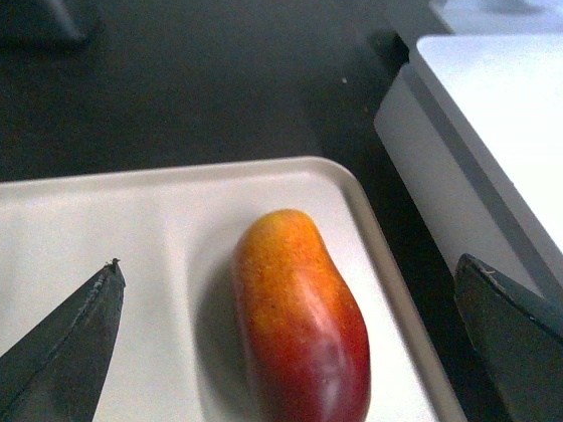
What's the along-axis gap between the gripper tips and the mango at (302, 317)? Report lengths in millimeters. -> Approximately 48 mm.
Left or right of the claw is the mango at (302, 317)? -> Right for the mango at (302, 317).
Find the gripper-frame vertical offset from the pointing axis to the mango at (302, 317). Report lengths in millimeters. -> Just 66 mm down.
